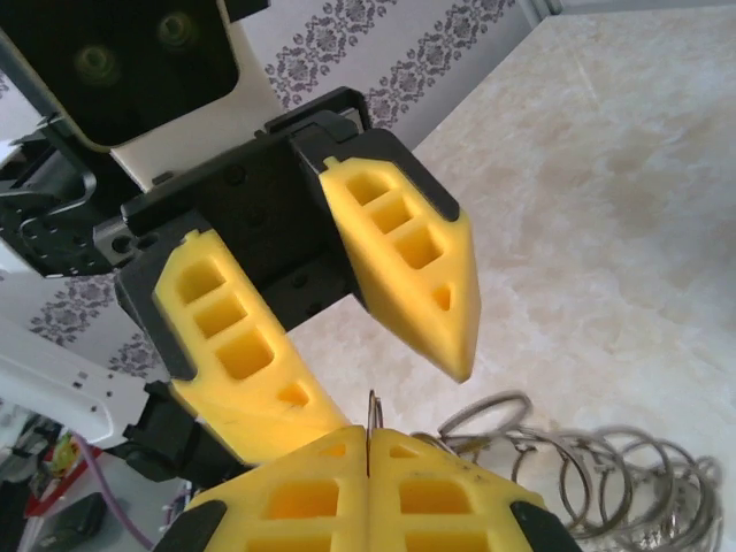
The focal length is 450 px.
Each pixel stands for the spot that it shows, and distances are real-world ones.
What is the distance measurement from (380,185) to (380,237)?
20mm

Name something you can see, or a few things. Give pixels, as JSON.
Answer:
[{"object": "keyring", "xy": [581, 472]}]

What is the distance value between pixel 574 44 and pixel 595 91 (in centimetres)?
13.5

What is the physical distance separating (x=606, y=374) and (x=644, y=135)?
0.827 feet

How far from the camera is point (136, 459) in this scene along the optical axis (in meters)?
0.454

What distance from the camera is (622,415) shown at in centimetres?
30.1

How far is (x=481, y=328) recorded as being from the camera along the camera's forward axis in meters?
0.425

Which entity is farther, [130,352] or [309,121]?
[130,352]

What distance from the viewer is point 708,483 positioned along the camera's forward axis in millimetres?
252

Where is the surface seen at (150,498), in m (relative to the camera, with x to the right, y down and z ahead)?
(-0.305, 0.304, 0.626)

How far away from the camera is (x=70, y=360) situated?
1.363ft

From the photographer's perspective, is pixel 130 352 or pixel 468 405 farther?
pixel 130 352

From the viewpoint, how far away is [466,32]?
725 millimetres

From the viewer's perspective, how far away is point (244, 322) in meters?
0.103

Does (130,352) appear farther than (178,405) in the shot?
Yes

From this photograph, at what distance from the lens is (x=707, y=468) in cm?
25.7

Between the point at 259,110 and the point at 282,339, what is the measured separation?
76 millimetres

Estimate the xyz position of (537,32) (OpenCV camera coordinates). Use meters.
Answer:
(0.262, -0.383, 0.692)
